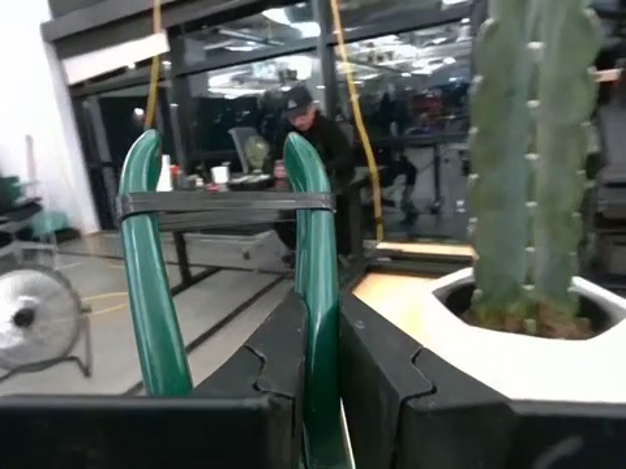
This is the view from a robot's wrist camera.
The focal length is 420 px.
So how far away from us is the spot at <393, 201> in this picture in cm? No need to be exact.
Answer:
371
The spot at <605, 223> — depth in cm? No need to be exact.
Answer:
60
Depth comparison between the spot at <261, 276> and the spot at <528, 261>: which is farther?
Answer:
spot at <261, 276>
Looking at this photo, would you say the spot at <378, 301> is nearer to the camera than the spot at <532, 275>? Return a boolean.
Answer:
false
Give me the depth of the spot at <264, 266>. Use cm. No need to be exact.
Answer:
327
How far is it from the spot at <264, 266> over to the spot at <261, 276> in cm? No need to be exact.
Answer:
22
